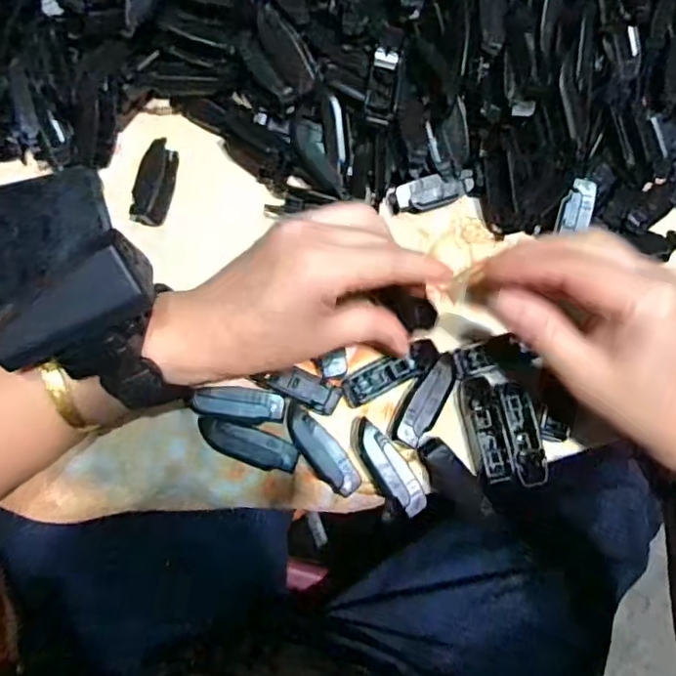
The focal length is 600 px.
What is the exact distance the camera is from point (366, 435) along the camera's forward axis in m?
0.318

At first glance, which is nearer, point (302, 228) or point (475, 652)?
point (302, 228)

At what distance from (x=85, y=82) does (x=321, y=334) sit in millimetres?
203

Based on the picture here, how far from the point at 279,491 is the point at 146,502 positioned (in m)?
0.073

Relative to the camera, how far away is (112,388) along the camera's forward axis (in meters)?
0.280

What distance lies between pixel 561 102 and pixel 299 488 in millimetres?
255

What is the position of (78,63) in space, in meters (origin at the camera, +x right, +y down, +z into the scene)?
(-0.144, -0.153, 0.336)

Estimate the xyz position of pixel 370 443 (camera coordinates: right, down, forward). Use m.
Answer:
(0.017, 0.056, 0.317)

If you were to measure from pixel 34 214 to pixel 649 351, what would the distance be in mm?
326

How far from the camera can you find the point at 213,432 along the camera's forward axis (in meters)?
0.321

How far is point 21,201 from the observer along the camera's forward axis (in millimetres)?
347

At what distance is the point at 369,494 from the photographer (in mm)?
332

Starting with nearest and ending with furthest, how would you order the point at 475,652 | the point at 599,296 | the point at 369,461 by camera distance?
the point at 599,296, the point at 369,461, the point at 475,652

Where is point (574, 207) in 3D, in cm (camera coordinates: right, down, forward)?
(13.5, -7.4, 34.4)

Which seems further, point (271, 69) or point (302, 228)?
point (271, 69)

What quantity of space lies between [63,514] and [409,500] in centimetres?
19.2

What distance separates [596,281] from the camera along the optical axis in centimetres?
26.9

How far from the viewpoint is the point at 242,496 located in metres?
0.328

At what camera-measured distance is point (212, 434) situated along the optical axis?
0.320 m

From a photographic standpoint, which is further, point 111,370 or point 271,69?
point 271,69

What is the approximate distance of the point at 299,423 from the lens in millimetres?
320

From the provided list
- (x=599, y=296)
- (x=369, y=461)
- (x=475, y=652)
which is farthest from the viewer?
(x=475, y=652)

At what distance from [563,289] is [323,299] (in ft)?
0.360
